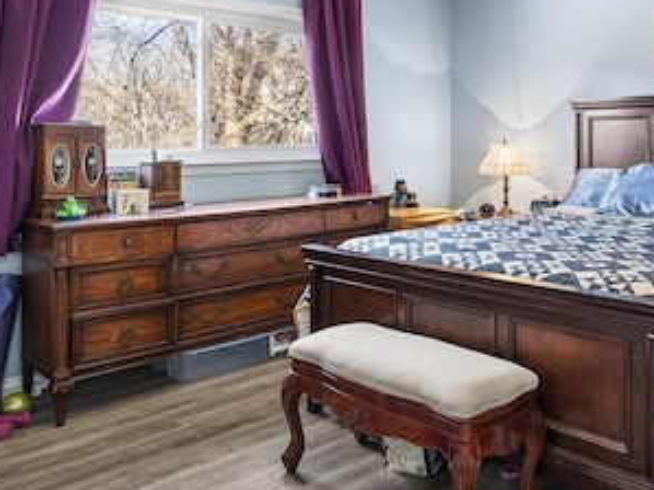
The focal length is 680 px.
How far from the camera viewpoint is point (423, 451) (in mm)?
2534

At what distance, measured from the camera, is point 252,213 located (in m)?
3.67

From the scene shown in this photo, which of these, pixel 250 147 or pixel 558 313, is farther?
pixel 250 147

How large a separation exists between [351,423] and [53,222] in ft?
5.70

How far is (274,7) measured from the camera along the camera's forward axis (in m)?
4.24

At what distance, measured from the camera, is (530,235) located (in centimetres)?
306

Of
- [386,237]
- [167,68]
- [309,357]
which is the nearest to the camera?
[309,357]

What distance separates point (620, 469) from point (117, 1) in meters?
3.30

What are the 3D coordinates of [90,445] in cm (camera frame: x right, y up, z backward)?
(-92, -79, -309)

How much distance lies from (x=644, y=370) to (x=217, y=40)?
10.4 feet

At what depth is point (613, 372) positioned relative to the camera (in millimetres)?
2014

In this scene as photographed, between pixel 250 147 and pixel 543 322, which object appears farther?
pixel 250 147

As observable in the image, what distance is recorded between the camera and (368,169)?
470 centimetres

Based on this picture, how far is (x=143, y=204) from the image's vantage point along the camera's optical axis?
3.56m

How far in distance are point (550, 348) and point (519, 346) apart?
0.12 m

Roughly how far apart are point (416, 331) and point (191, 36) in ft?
7.88

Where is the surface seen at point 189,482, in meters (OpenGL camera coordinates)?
(-0.47, -0.83, -2.68)

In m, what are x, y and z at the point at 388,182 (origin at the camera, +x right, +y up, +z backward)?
(0.47, 0.47, -4.99)

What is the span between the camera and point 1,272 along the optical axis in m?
3.54

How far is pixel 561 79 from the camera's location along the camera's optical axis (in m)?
4.46

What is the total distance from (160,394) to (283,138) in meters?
1.73

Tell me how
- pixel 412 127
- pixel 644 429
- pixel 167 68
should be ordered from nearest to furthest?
1. pixel 644 429
2. pixel 167 68
3. pixel 412 127

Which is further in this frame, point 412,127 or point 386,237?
point 412,127
